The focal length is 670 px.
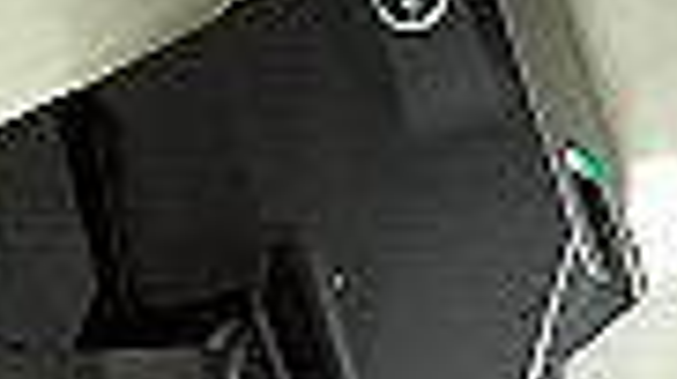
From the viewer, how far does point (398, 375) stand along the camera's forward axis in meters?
0.484

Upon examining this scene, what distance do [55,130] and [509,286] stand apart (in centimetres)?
44.0

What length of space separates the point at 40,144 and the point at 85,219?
8.7 centimetres

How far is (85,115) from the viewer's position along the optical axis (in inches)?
26.26

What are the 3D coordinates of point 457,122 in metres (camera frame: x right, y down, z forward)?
(0.083, -0.046, 0.466)

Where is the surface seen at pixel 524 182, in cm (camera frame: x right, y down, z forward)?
(12.4, -0.5, 44.7)

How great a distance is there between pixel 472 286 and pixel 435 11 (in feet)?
0.630

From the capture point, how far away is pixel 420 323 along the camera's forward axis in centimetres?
47.7

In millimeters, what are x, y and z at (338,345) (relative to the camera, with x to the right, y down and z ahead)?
(0, 116, 495)

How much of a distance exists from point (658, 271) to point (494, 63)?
1.182ft

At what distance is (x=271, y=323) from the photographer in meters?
0.494

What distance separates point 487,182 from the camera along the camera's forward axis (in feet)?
1.503

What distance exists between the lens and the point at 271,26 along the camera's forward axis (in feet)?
1.730

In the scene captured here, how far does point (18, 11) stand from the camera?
991 millimetres

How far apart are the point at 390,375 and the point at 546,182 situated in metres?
0.178

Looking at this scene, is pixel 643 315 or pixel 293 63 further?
pixel 643 315

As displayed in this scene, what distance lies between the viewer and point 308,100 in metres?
0.514

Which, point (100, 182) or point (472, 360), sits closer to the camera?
point (472, 360)

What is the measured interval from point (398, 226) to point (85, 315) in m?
0.319

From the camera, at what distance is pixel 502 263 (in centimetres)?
45.4

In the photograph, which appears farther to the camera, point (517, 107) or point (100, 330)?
point (100, 330)
